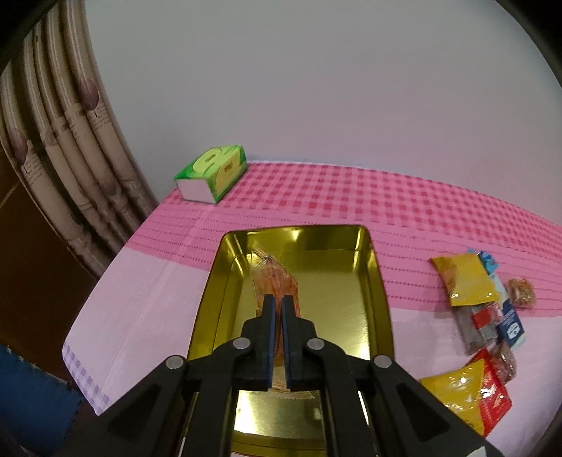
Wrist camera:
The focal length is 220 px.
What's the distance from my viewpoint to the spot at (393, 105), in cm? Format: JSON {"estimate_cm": 29.1}
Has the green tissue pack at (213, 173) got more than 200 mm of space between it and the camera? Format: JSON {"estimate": true}
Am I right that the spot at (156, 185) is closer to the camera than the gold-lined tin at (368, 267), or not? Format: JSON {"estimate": false}
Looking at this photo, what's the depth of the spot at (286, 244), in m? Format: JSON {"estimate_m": 0.273}
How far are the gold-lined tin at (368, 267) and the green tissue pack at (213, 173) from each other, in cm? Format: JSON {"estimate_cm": 30.3}
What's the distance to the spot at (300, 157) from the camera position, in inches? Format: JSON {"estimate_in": 17.8}
